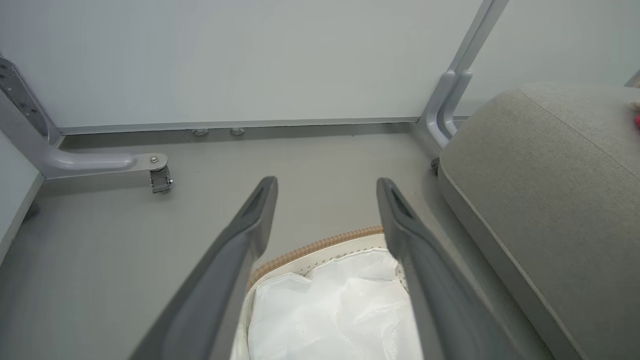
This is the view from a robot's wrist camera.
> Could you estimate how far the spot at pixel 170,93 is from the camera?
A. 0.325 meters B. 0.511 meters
B
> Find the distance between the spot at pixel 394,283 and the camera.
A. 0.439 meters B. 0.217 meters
A
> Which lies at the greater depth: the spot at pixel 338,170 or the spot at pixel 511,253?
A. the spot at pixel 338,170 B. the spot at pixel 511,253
A
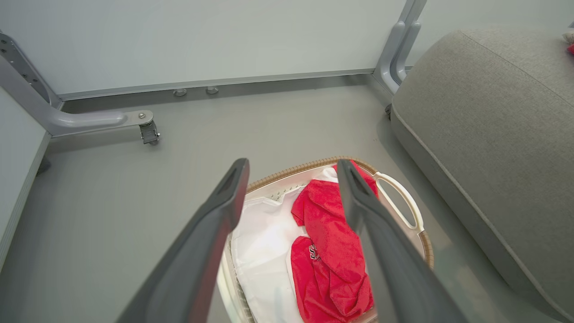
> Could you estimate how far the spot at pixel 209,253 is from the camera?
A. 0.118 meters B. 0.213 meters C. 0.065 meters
C
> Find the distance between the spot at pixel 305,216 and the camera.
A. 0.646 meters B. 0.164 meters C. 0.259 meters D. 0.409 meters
D
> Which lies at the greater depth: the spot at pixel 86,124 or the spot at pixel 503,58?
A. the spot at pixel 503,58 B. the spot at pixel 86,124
B
